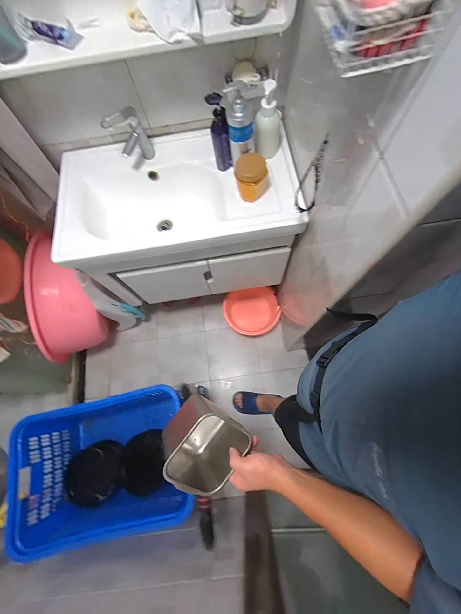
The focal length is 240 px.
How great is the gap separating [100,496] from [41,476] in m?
0.245

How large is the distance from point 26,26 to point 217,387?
56.04 inches

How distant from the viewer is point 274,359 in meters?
1.395

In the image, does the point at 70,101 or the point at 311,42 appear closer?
the point at 311,42

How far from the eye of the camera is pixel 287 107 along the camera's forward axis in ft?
2.834

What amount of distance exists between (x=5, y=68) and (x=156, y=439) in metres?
1.275

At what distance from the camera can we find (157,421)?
1182mm

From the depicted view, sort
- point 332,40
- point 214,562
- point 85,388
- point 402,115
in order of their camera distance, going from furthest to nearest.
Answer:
point 85,388 → point 214,562 → point 402,115 → point 332,40

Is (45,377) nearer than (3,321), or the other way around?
(3,321)

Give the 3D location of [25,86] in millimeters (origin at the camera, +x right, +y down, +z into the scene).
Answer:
(-594, -635, 724)

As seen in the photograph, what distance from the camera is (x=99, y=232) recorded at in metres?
0.930

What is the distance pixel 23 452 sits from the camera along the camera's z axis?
92.6 centimetres

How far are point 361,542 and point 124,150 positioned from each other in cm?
108.8

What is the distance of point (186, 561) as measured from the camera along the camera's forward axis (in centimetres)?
76.9

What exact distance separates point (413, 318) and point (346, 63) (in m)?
0.305

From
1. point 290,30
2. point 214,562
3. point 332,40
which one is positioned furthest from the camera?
point 214,562

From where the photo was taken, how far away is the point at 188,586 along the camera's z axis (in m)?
0.675

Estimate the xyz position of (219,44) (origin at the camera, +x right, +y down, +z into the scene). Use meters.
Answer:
(-0.027, -0.650, 0.624)

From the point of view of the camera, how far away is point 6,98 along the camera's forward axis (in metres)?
0.727

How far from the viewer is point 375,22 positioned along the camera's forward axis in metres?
0.260

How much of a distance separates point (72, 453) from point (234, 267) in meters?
1.142

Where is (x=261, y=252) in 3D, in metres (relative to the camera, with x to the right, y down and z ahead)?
(0.115, -0.200, 0.912)

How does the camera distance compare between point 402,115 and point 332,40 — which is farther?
point 402,115
